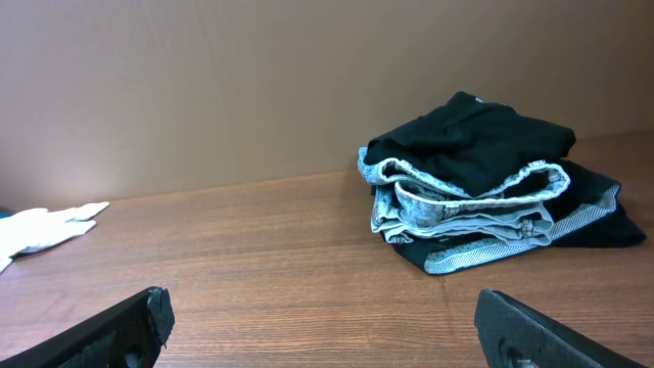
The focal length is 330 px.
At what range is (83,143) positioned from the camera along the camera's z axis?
0.65 meters

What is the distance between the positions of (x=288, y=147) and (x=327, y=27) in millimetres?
217

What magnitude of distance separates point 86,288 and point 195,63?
37.3 centimetres

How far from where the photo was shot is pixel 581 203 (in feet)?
1.17

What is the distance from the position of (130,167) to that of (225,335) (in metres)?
0.48

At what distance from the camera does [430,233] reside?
0.36m

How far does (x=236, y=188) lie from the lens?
0.64 metres

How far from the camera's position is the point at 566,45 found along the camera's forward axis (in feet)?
1.62

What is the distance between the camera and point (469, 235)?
1.183ft

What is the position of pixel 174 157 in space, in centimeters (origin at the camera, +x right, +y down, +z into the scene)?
(-29.2, -4.9, 64.6)

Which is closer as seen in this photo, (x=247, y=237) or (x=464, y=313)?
(x=464, y=313)

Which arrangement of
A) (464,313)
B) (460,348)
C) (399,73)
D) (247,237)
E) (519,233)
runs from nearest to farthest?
(460,348), (464,313), (519,233), (247,237), (399,73)

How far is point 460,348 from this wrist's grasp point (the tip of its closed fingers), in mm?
233

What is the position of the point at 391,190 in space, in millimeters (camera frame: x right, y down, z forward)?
(82, 9, 402)

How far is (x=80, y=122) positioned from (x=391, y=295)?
64.8 cm

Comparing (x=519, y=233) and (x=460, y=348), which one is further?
(x=519, y=233)

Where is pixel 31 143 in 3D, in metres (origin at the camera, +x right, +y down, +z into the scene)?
(-0.586, -0.079, 0.657)

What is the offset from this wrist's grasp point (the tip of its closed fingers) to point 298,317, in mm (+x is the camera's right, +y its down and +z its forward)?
(-25, 100, 237)

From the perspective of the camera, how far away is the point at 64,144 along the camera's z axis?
2.137 feet

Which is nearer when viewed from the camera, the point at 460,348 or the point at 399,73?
the point at 460,348

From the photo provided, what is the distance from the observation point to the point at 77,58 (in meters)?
0.56

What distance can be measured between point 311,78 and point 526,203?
369mm

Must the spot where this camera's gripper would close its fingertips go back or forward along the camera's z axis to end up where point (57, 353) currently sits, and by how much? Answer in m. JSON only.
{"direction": "back", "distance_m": 0.038}

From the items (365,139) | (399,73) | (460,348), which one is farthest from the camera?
(365,139)

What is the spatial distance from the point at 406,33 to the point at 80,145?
0.64 metres

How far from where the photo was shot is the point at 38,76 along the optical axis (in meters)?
0.58

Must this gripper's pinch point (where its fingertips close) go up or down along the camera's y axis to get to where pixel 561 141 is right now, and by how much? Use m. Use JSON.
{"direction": "up", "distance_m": 0.078}
